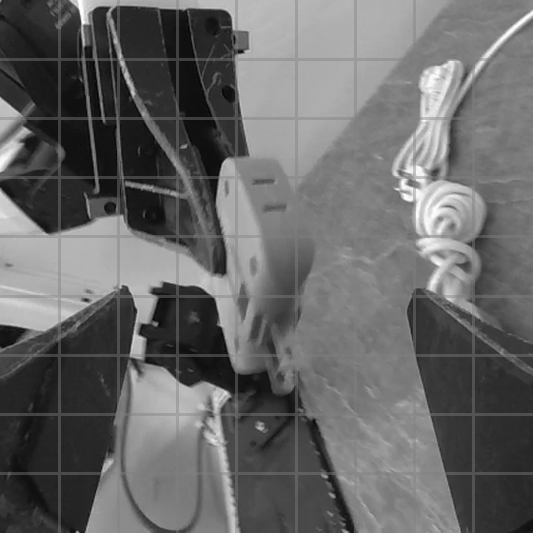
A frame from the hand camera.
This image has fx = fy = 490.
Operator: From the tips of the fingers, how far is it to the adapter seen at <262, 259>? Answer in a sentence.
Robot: The adapter seen at <262, 259> sits 22 mm from the gripper's fingertips.
